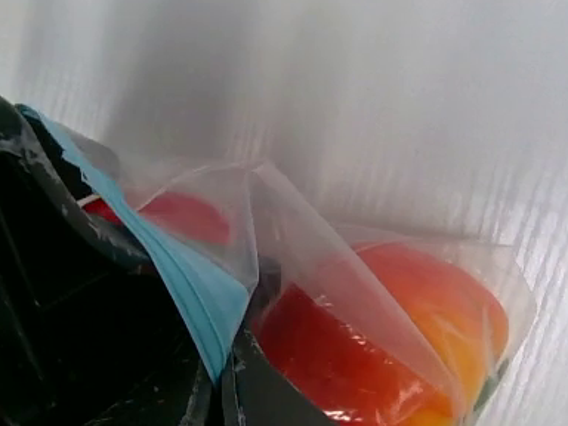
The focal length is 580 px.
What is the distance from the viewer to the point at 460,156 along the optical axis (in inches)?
8.46

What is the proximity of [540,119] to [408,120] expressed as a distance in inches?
1.75

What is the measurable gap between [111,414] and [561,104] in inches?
7.44

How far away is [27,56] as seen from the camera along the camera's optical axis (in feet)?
0.774

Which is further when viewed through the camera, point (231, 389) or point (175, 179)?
point (175, 179)

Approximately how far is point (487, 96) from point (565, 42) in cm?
3.0

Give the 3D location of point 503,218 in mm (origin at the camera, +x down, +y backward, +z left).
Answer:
(2, -214, -78)

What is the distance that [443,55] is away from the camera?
0.214 m

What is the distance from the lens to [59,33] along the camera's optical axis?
23.3 centimetres

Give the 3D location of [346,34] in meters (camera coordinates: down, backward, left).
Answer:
(-0.065, -0.218, -0.022)

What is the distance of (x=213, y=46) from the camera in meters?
0.225

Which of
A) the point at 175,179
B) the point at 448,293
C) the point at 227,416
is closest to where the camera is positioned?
the point at 227,416

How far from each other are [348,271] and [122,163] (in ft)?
0.327

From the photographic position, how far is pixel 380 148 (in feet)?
0.717

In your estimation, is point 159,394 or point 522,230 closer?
point 159,394

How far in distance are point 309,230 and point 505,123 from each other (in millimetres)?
78

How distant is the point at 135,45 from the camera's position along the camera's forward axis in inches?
9.03

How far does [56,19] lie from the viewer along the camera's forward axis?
233 millimetres

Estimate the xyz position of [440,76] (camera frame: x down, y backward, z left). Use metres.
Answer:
(-0.049, -0.215, -0.055)

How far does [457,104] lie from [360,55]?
0.039 metres

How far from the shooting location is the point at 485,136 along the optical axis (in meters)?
0.214

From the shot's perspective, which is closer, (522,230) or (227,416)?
(227,416)

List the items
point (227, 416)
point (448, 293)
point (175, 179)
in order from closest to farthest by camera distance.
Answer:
1. point (227, 416)
2. point (448, 293)
3. point (175, 179)
